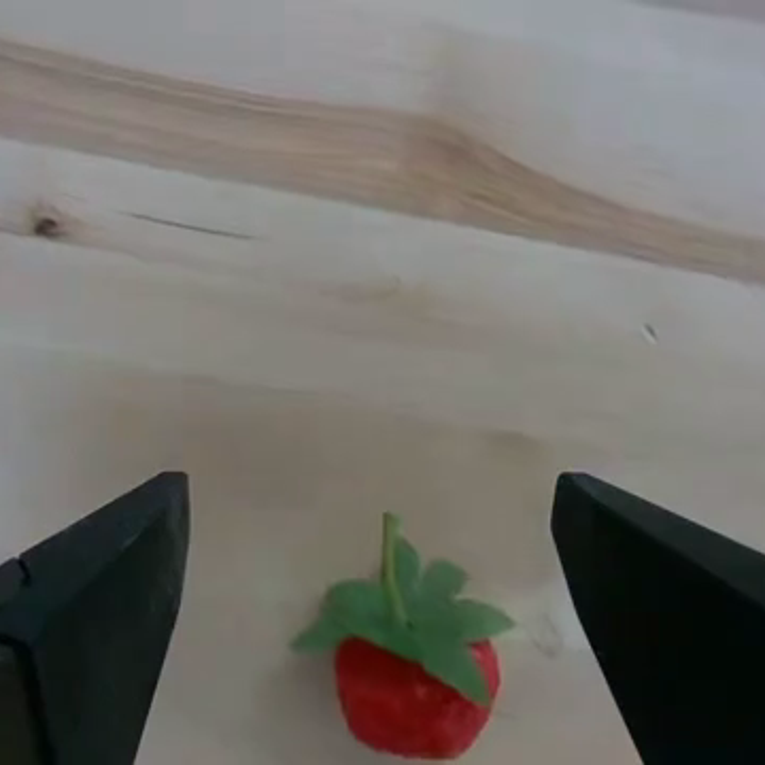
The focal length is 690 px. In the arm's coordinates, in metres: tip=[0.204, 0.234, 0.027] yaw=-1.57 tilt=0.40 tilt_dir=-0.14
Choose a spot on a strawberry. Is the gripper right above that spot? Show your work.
Strawberry: pixel (406, 630)
Spot straight below the gripper: (360, 485)
Offset right in the image ≈ 0.007 m
Offset up in the image ≈ -0.026 m
Image right, in the arm's axes = (cos(yaw), sin(yaw)) = (cos(-1.57), sin(-1.57)) = (0.001, -1.000)
Image up, in the arm's axes = (-sin(yaw), cos(yaw)) = (1.000, 0.001)
Move = offset right · image right + offset up · image up = 0.007 · (0.001, -1.000) + (-0.026) · (1.000, 0.001) = (-0.026, -0.007) m
New position = tip + move = (0.204, 0.234) + (-0.026, -0.007) = (0.178, 0.227) m
Length of the move = √((-0.026)² + (-0.007)²) = 0.027 m
Lined up (within 0.02 m)? 0.027 ≥ 0.02, so no
